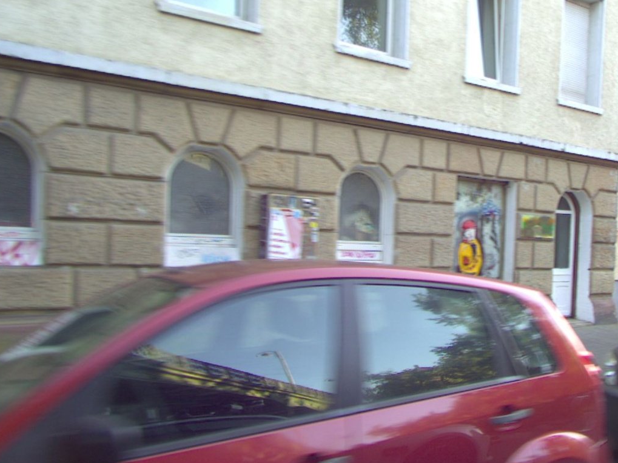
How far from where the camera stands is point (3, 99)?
630cm

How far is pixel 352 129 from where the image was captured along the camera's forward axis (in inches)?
318

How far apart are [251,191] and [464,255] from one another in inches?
150

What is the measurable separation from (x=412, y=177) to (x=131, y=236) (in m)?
3.94

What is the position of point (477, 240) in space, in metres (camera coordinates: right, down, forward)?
(2.78, 0.14, 9.59)

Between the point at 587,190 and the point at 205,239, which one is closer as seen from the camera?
the point at 205,239

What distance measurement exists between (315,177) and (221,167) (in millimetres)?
1204

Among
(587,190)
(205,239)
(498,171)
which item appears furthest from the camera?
(587,190)

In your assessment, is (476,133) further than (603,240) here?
No

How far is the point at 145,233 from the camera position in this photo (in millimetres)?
6886

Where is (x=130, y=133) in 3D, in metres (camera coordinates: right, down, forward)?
(-1.93, -1.03, 6.86)

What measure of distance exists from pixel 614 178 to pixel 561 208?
118cm

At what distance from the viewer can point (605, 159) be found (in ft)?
34.8

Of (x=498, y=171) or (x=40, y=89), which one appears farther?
(x=498, y=171)

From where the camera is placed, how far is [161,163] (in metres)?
7.02

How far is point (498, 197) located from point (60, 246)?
6.63 m

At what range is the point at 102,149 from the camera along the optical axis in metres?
6.74

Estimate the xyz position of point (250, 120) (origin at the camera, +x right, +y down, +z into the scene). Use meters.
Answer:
(-0.68, -1.28, 7.40)

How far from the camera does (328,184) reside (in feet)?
26.0

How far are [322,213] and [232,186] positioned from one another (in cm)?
121

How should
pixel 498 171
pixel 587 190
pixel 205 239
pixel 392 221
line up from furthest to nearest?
pixel 587 190, pixel 498 171, pixel 392 221, pixel 205 239

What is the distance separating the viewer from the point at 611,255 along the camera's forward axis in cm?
1088

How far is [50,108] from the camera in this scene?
643cm
